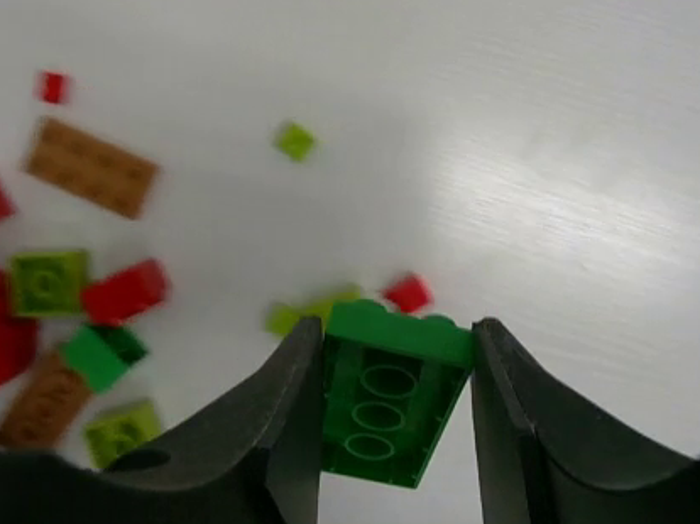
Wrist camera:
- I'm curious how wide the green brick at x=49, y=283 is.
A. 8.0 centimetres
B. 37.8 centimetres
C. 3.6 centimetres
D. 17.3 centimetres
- C
